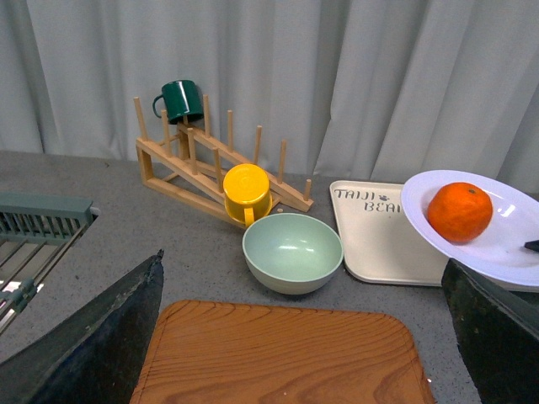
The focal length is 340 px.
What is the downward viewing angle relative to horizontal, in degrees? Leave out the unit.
33
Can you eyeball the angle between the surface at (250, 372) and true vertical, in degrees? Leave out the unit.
89
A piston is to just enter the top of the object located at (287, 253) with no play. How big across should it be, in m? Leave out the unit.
0.131
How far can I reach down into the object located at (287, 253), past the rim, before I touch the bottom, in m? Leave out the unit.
0.051
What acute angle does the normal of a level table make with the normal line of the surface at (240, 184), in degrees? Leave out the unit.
38
